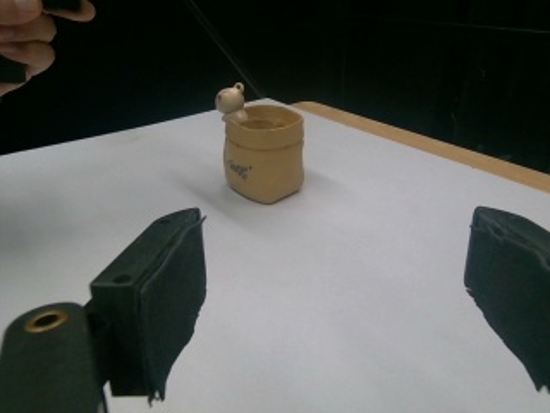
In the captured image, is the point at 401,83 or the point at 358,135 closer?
the point at 358,135

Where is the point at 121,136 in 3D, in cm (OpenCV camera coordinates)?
(-21.2, -9.7, 53.3)

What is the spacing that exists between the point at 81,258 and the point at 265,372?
181 millimetres

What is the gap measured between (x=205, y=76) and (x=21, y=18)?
0.911m

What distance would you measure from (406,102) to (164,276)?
1616mm

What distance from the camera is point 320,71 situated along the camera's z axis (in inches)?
57.83

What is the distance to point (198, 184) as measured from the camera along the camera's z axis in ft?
1.342

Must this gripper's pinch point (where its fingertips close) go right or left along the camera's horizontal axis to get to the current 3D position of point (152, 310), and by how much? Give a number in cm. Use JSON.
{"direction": "left", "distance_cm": 3.9}

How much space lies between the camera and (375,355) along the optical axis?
0.217 meters

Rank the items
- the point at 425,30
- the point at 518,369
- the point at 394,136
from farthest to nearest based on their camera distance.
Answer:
the point at 425,30
the point at 394,136
the point at 518,369

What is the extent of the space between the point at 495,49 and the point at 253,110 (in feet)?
4.722

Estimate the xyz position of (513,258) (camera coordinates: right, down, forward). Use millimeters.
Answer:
(50, 11, 74)

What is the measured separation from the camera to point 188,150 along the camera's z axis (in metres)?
0.488

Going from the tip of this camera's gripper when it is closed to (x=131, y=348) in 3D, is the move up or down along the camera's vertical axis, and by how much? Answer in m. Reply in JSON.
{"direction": "down", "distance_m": 0.018}

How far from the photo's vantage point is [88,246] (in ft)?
1.043

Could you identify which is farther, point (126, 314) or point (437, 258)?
point (437, 258)

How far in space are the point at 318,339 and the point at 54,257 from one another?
22.0cm

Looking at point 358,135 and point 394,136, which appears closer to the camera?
point 358,135

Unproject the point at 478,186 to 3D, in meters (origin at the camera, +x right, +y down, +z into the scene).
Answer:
(0.219, -0.021, 0.386)

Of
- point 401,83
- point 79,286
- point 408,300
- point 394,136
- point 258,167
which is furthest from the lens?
point 401,83

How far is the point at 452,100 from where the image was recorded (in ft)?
4.764

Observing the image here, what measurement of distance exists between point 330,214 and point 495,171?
0.834 feet

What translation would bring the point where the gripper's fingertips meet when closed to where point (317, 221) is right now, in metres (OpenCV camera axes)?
(0.022, 0.007, 0.231)

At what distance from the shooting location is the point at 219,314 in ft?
0.823

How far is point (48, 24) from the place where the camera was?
0.928 feet

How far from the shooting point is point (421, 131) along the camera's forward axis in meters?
1.569

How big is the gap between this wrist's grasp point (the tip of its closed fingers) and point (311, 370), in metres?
0.132
